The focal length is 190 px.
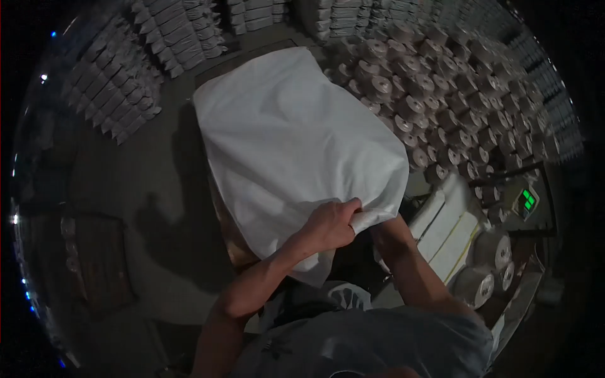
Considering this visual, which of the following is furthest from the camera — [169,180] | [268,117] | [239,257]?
[169,180]

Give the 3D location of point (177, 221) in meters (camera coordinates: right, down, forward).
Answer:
(-1.284, 0.301, 1.579)

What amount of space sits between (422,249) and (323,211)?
0.603m

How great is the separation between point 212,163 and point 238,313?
53.2 centimetres

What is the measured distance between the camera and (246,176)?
0.548 metres

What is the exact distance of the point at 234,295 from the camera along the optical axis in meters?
0.305

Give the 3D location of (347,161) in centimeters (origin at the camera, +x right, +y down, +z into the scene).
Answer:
(9.3, -6.8, 45.0)

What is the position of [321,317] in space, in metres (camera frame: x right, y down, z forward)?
(0.027, 0.248, 0.321)

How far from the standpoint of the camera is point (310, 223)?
36.6 centimetres

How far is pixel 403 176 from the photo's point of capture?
451 mm

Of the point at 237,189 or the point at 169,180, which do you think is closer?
the point at 237,189

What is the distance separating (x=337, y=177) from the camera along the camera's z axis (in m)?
0.452

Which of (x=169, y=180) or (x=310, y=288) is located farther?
(x=169, y=180)

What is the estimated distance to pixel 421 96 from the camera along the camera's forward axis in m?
1.259

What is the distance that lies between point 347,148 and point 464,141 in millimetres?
1526

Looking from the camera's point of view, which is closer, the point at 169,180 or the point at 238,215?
the point at 238,215

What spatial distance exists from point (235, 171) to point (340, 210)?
37.2 centimetres

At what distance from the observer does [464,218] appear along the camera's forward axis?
71.1cm

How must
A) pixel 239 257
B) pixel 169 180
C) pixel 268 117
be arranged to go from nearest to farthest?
pixel 268 117 < pixel 239 257 < pixel 169 180

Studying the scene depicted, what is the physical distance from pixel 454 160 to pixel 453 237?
1082 mm

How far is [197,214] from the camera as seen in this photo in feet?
5.698

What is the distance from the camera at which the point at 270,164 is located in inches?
20.45

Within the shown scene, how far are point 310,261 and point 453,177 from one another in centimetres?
79.5
